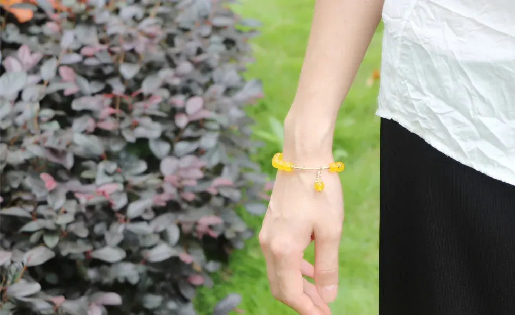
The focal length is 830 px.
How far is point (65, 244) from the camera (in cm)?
113.5
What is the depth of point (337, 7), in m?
0.772
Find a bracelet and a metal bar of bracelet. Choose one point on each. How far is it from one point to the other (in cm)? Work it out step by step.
Bracelet: at (291, 167), depth ≈ 80.6 cm
Metal bar of bracelet: at (310, 168), depth ≈ 80.1 cm
Difference across the image ≈ 1.8 cm
Depth difference = 80.6 - 80.1 = 0.5 cm
Total distance = sqrt(difference across the image^2 + depth difference^2) = sqrt(1.8^2 + 0.5^2) = 1.9 cm
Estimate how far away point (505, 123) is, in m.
0.692
